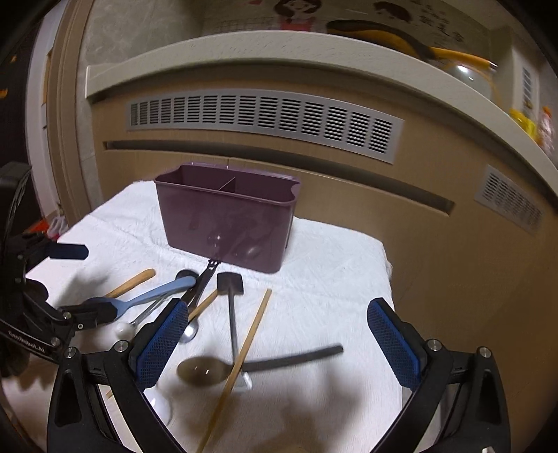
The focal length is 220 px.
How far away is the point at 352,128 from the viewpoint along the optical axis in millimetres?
298

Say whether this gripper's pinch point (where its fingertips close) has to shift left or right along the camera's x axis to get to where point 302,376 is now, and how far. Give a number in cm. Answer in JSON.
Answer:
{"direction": "right", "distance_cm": 2.3}

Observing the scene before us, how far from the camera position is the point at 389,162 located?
1.011ft

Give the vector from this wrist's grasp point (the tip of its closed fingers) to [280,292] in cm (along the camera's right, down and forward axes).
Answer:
(0.2, 3.3, 13.0)

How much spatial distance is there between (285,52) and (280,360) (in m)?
0.401

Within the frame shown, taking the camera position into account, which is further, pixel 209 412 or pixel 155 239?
pixel 155 239

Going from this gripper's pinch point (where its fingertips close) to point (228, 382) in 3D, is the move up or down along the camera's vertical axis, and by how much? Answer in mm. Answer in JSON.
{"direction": "down", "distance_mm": 94}

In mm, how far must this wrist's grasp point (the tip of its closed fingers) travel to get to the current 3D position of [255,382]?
107

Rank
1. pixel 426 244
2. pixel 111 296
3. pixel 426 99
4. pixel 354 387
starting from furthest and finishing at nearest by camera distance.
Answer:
pixel 426 244 > pixel 426 99 > pixel 111 296 > pixel 354 387

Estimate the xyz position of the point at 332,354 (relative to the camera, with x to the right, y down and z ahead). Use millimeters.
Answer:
(56, 122, 193)

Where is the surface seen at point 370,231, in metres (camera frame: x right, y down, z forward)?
(0.177, -0.010, 0.383)

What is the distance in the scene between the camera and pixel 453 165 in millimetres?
268

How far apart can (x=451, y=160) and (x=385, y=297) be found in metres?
0.265

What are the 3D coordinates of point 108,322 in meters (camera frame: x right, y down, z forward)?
(-0.194, 0.098, 0.174)

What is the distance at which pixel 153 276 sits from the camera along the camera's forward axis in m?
0.247

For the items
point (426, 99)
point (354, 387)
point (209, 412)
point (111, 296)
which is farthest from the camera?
point (426, 99)

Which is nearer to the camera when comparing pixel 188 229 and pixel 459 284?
pixel 188 229

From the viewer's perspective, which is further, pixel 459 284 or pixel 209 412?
pixel 459 284

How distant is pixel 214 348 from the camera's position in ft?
0.614

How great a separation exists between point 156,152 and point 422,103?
549 mm

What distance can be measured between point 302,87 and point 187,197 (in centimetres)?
24.5

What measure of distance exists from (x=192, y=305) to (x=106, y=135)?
0.575m

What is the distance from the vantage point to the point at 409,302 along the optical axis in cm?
44.9

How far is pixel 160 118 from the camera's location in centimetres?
36.2

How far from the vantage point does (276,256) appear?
26.8cm

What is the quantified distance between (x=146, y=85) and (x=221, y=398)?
0.568 m

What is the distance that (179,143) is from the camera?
0.397 meters
